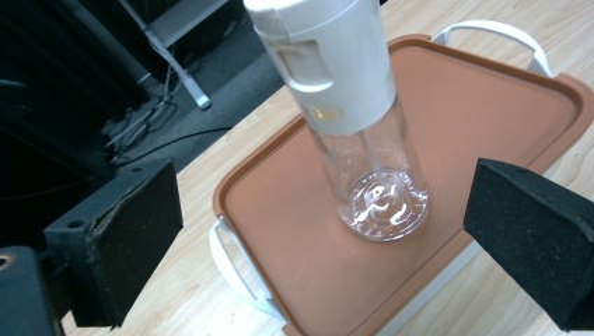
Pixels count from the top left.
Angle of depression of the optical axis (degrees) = 48
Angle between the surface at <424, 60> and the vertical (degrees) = 87
